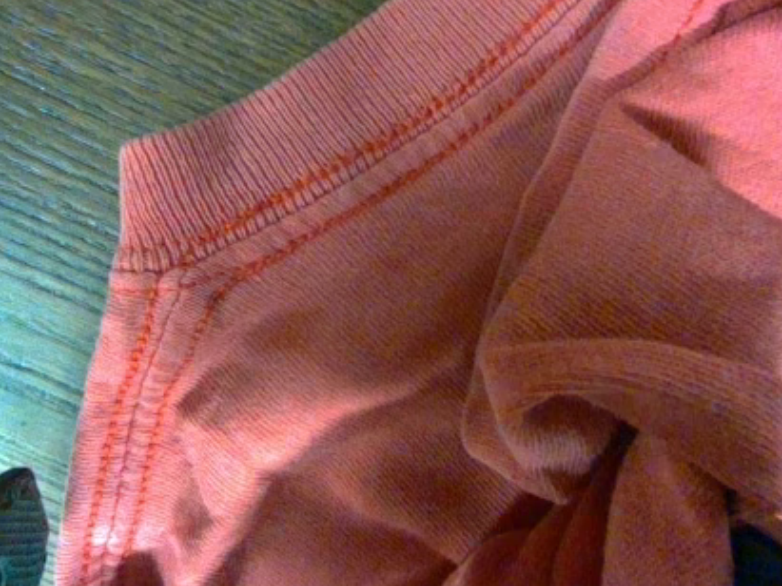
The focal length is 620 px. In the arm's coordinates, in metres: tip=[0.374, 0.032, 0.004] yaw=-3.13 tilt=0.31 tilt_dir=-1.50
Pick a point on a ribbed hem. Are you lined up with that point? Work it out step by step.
Ribbed hem: at (326, 117)
Spot straight below the gripper: (343, 461)
Gap right in the image ≈ -0.003 m
Gap up in the image ≈ 0.059 m
Image right, in the arm's axes = (cos(yaw), sin(yaw)) = (cos(-3.13), sin(-3.13)) = (-1.000, -0.012)
Image up, in the arm's axes = (-sin(yaw), cos(yaw)) = (0.012, -1.000)
Move = gap right · image right + gap up · image up = -0.003 · (-1.000, -0.012) + 0.059 · (0.012, -1.000) = (0.004, -0.059) m
Target = tip + move = (0.374, 0.032) + (0.004, -0.059) = (0.378, -0.027) m
Length of the move = √(0.004² + (-0.059)²) = 0.059 m
Lined up (within 0.02 m)? 0.059 ≥ 0.02, so no
